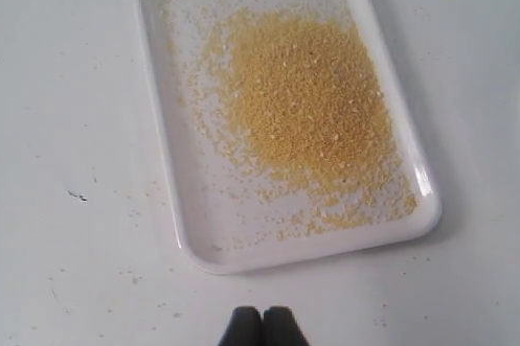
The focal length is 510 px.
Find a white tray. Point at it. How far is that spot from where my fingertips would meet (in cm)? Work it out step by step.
Where the fingertips would meet: pixel (261, 344), depth ≈ 12.0 cm
White tray: pixel (230, 235), depth ≈ 36.4 cm
Forward = object depth − fingertip depth = 36.4 − 12.0 = 24.4 cm
Right of the fingertips ≈ -1.8 cm
Down from the fingertips ≈ -1.2 cm
Straight-line distance = √(forward² + right² + down²) = √(24.4² + (-1.8)² + (-1.2)²) = 24.5 cm
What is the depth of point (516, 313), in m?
0.361
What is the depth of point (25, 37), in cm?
40.9
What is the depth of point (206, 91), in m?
0.401
